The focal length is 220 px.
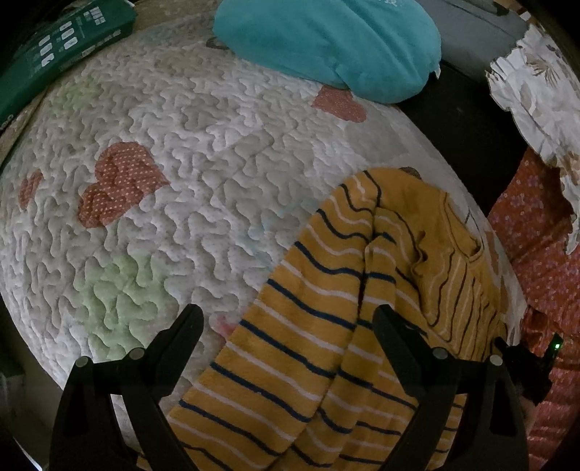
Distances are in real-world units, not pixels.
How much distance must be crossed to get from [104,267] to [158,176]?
0.095 meters

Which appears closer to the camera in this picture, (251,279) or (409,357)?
(409,357)

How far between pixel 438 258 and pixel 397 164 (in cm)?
15.3

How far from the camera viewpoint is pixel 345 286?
0.571ft

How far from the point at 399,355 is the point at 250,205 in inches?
6.74

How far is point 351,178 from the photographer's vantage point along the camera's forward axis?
0.240 m

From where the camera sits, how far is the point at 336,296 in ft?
0.571

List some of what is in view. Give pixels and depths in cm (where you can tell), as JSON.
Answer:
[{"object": "teal cushion", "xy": [326, 44]}, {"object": "little yellow striped shirt", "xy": [319, 326], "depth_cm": 16.9}]

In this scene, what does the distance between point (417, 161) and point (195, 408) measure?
1.450 ft

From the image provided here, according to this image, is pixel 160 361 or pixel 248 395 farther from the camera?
pixel 248 395

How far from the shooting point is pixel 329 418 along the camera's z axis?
0.127m

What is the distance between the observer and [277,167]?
22.5 centimetres

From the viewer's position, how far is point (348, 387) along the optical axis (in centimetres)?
13.3

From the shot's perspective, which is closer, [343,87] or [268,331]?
[268,331]

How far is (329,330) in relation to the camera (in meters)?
0.161

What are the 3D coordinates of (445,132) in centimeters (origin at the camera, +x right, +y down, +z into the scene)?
(34.3, -24.2, 34.9)

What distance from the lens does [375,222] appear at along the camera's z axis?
8.55 inches

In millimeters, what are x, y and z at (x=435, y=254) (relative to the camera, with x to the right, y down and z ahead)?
(193, 15, 245)
